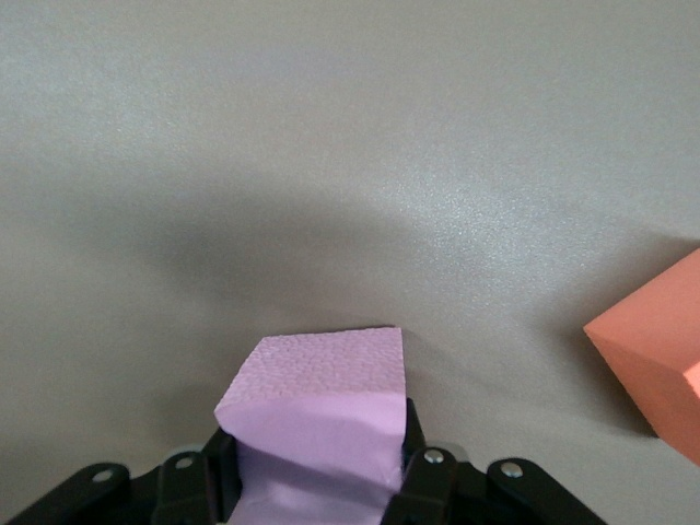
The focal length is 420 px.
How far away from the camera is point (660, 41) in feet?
0.54

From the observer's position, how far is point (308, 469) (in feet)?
0.39

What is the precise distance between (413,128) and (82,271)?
0.515ft

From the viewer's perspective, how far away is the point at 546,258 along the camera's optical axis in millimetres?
173

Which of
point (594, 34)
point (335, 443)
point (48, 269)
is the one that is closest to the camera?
point (335, 443)

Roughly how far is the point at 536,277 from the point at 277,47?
0.469ft

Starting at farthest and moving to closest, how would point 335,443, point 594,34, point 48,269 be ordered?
point 48,269 → point 594,34 → point 335,443

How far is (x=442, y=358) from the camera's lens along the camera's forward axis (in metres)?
0.18

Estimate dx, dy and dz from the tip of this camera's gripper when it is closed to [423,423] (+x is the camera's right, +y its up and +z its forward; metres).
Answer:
(0.041, -0.009, 0.018)

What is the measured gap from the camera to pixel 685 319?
13.3 centimetres

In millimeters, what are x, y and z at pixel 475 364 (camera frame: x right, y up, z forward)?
(52, -42, 178)

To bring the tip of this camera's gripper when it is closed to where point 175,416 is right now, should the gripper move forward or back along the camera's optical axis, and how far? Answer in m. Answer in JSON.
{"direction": "forward", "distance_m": 0.025}

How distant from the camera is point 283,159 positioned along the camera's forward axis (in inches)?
6.97

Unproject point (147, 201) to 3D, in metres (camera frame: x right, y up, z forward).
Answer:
(-0.089, 0.027, 0.182)

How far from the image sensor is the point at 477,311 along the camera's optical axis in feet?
0.58

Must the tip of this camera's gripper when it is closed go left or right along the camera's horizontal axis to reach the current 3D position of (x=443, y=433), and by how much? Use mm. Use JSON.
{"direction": "right", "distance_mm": 50}

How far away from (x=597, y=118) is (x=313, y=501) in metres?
0.17

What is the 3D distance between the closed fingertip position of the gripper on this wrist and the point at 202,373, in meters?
0.06

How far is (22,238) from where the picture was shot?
187 mm

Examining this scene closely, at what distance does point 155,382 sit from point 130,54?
0.14 m

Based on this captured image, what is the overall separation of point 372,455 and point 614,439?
0.399 feet

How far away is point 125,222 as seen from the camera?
0.18m

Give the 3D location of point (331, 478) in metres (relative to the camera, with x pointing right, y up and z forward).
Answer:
(-0.006, -0.061, 0.120)

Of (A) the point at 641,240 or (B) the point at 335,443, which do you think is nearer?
(B) the point at 335,443

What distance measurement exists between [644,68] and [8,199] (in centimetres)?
27.3

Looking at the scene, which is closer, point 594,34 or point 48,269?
point 594,34
